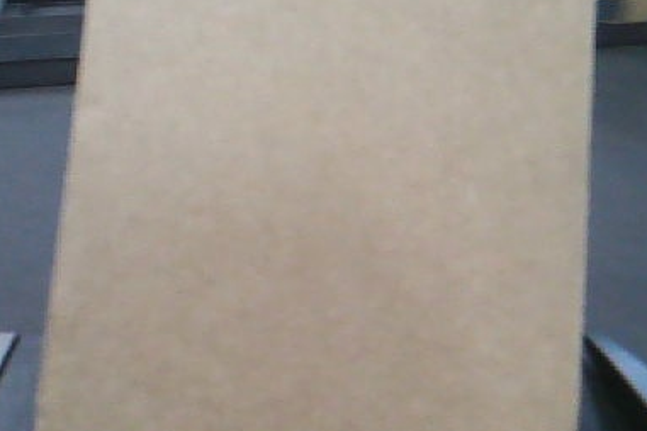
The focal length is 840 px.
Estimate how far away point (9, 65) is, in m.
1.039
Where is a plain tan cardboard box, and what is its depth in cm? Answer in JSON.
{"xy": [326, 187], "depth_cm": 10.7}
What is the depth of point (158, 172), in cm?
9.9
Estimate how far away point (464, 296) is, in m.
0.101
